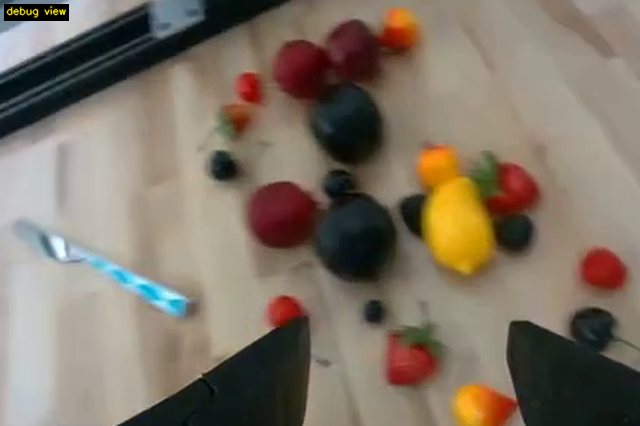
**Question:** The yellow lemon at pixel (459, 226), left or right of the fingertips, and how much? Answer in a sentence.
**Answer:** The left/right gap between the gripper fingers and the yellow lemon at pixel (459, 226) measures 45 mm to the right.

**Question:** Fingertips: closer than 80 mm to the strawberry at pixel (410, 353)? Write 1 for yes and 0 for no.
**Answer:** 0

